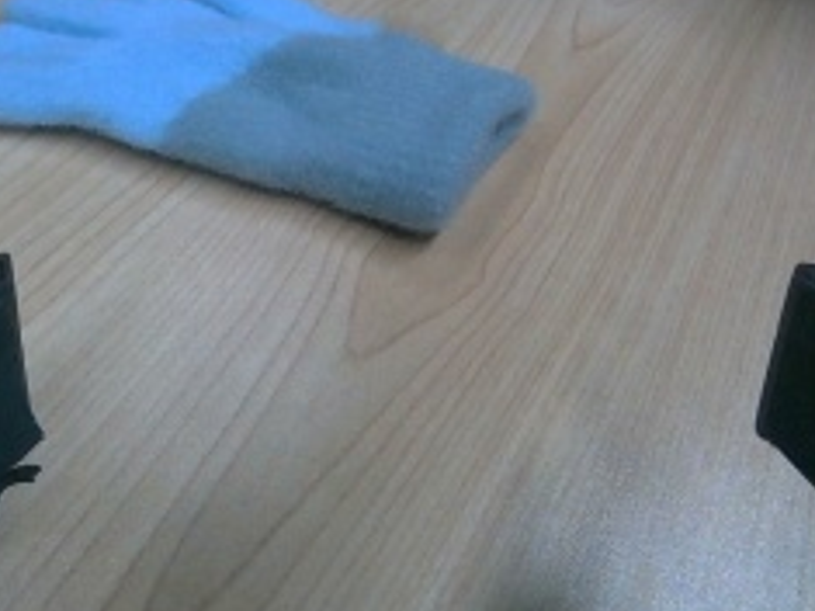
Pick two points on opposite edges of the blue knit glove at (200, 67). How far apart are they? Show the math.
True size ≈ 13.4 cm
Edges: (2, 18), (507, 144)
Apparent size = √((507 − 2)² + (144 − 18)²) = 520 px
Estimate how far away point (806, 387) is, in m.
0.08
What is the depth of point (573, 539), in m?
0.12
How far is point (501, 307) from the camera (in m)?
0.15
